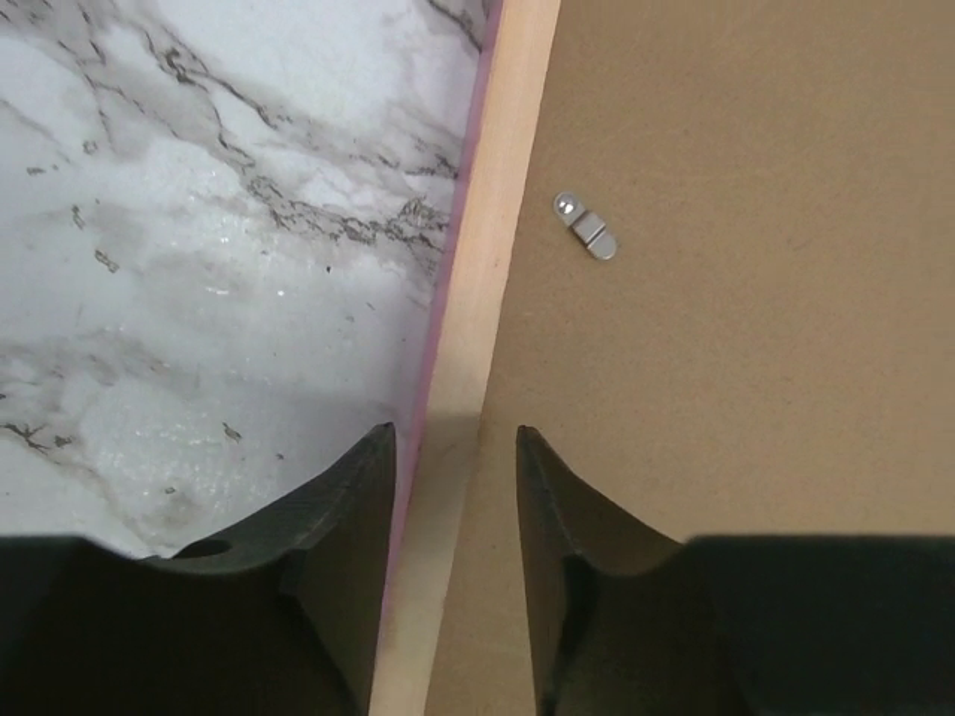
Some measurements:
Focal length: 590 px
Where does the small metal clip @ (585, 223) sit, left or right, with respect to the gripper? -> right
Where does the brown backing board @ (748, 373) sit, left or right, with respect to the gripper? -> right
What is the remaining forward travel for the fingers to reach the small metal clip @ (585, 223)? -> 5.5 centimeters
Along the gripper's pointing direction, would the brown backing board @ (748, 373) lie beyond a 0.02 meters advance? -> yes
